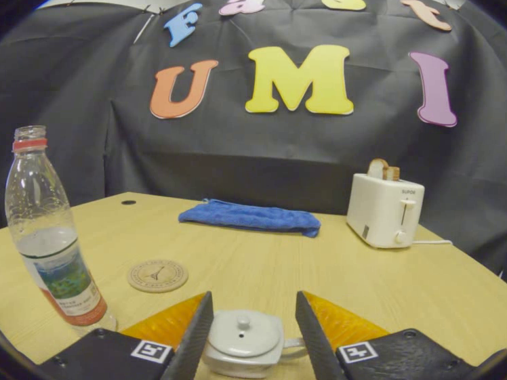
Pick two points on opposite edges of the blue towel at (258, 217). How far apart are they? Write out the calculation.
Physical span ≈ 34.8 cm
Edges: (188, 209), (320, 225)
Span in the image = sqrt((320 - 188)^2 + (225 - 209)^2) = 133 px
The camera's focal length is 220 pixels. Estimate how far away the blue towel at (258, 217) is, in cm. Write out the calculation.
Depth = focal length * physical span / span in the image = 220 * 34.8 / 133 = 57.6 cm
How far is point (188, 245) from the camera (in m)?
0.400
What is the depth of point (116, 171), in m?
0.927
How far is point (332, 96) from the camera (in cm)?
58.1
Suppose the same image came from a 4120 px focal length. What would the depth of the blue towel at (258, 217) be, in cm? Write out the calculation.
Depth = focal length * physical span / span in the image = 4120 * 34.8 / 133 = 1078.0 cm
